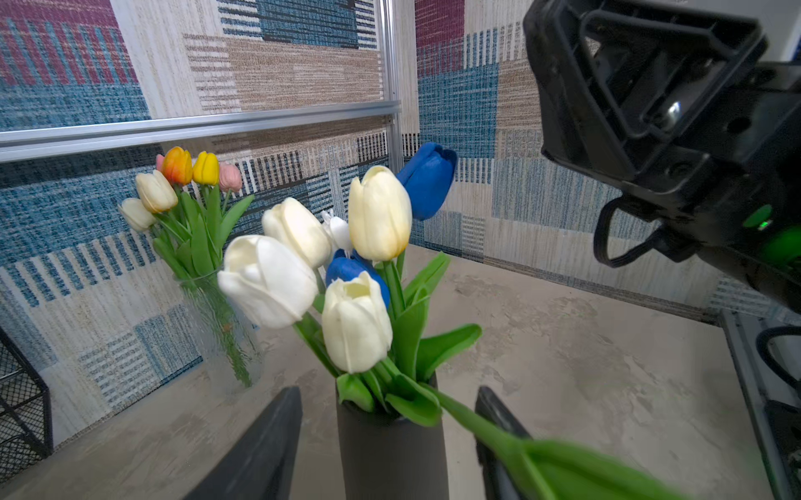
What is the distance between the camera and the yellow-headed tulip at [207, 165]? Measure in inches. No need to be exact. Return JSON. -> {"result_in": 15}
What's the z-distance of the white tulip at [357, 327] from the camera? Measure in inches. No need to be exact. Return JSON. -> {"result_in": 5}
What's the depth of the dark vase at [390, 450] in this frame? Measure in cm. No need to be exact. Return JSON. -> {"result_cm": 18}
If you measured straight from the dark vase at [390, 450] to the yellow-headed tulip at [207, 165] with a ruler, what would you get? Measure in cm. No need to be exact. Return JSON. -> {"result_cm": 40}
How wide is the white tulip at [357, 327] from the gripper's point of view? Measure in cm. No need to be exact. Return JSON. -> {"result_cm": 3}
